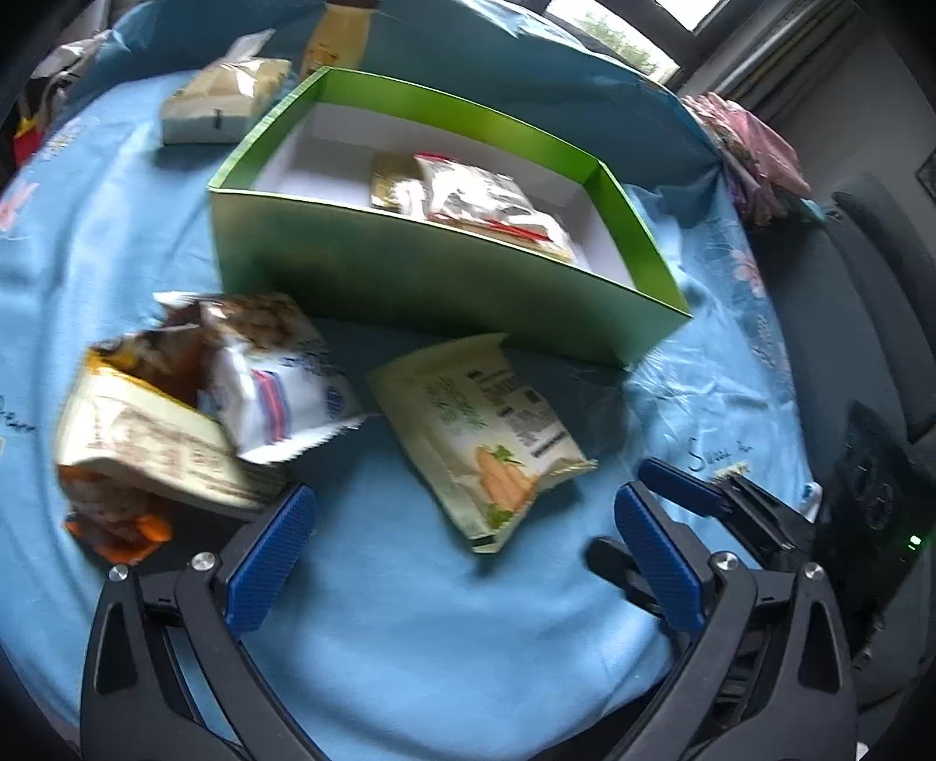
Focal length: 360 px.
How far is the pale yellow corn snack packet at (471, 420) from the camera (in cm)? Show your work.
Actual span ≈ 8.9 cm
Opposite edges: (419, 349), (532, 504)
Span in pixels = sqrt((532 - 419)^2 + (504 - 349)^2) = 192 px
Depth = focal length * actual span / span in pixels = 360 * 8.9 / 192 = 16.7 cm
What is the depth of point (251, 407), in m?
0.093
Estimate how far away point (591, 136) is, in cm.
45.4
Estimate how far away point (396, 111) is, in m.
0.235
